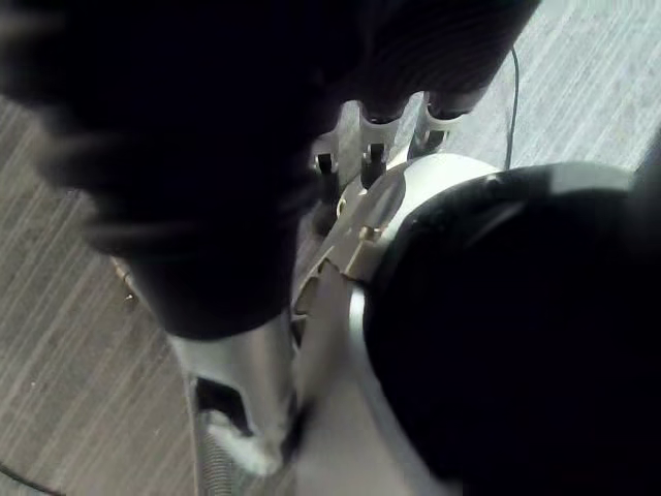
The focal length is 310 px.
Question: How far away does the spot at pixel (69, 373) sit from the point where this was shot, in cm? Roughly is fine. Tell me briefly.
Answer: The distance from the camera to the spot at pixel (69, 373) is 57 centimeters.

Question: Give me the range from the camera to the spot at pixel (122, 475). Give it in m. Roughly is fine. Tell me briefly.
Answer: The range from the camera to the spot at pixel (122, 475) is 0.60 meters.

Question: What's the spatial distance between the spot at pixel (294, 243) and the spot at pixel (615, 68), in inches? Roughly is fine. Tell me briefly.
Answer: From the spot at pixel (294, 243) to the spot at pixel (615, 68) it is 34 inches.

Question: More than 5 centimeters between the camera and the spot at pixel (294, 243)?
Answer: yes

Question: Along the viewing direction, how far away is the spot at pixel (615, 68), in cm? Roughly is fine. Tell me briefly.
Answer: Relative to the camera, the spot at pixel (615, 68) sits at a depth of 59 centimeters.

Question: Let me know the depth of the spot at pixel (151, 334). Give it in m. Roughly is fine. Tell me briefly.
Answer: The camera is separated from the spot at pixel (151, 334) by 0.58 meters.

